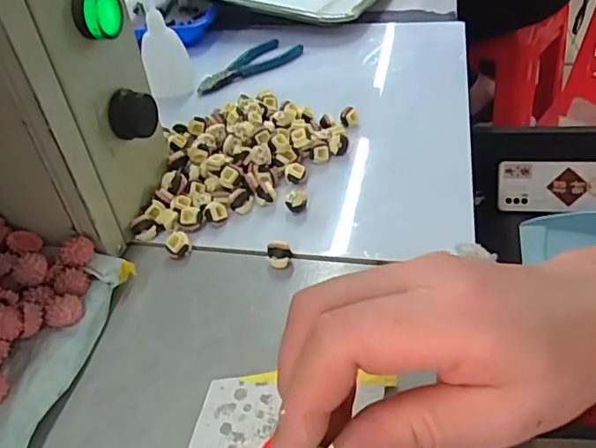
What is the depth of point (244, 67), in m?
0.57
